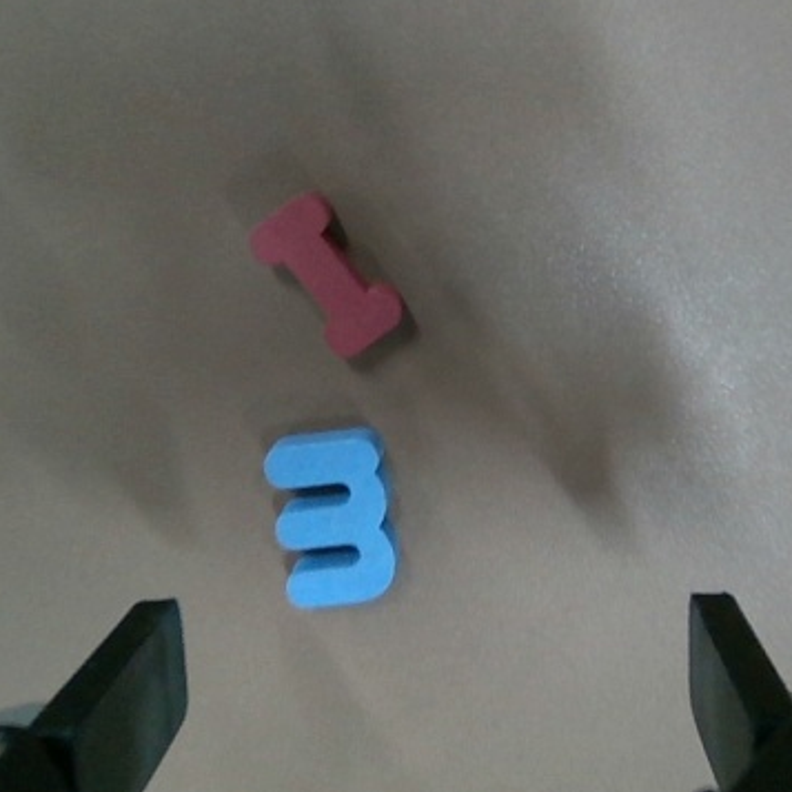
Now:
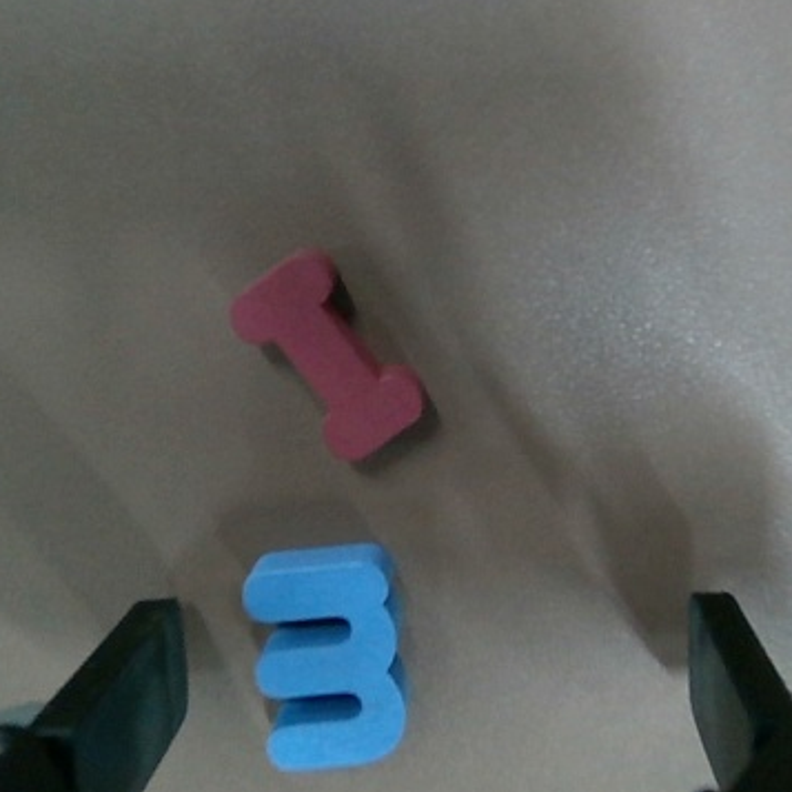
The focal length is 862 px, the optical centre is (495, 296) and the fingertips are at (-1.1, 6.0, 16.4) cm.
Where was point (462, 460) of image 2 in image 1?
[434, 357]
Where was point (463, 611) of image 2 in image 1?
[440, 477]
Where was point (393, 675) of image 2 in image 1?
[384, 529]
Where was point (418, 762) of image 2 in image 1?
[406, 600]
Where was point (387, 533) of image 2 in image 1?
[376, 415]
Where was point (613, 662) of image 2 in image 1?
[561, 524]
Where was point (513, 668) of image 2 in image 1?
[482, 526]
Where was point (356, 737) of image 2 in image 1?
[356, 580]
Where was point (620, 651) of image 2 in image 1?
[567, 514]
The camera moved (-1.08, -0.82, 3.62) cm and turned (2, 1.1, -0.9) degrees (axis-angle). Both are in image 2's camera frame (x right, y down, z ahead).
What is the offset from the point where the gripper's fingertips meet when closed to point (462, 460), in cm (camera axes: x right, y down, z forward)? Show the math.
Same point in image 1: (434, 357)
Lens distortion: small
With the camera's turn undone = (434, 357) rotated by (-2, -1.1, 0.9) degrees = (416, 386)
Shift in y = 386 - 460 = -74 px
Pixels from centre = 386 - 296 = 90 px
Depth = (focal length × move down - pixels from centre × move ahead) / shift = (862 × (-0.82) - 90 × 3.62) / (-74) = (-706.84 - 325.8) / (-74) = -1032.64 / (-74) = 14.0 cm
Right of the camera = (x - centre x) × depth / focal length = (462 - 495) × 14.0 / 862 = -0.5 cm
Down from the camera = (y - centre y) × depth / focal length = (460 - 296) × 14.0 / 862 = 2.7 cm
From the fingertips = (right, down, depth) - fingertips = (-0.5, 2.7, 14.0) - (-1.1, 6.0, 16.4) = (0.6, -3.3, -2.4) cm
Between the fingers? no
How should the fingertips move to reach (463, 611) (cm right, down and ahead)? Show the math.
Same point in image 1: (440, 477)
Lens distortion: small
With the camera's turn undone = (440, 477) rotated by (-2, -1.1, 0.9) degrees = (420, 508)
Shift in y = 508 - 611 = -103 px
Pixels from centre = 508 - 296 = 212 px
Depth = (focal length × move down - pixels from centre × move ahead) / shift = (862 × (-0.82) - 212 × 3.62) / (-103) = (-706.84 - 767.44) / (-103) = -1474.28 / (-103) = 14.3 cm
Right of the camera = (x - centre x) × depth / focal length = (463 - 495) × 14.3 / 862 = -0.5 cm
Down from the camera = (y - centre y) × depth / focal length = (611 - 296) × 14.3 / 862 = 5.2 cm
From the fingertips = (right, down, depth) - fingertips = (-0.5, 5.2, 14.3) - (-1.1, 6.0, 16.4) = (0.6, -0.8, -2.1) cm
Between the fingers? yes
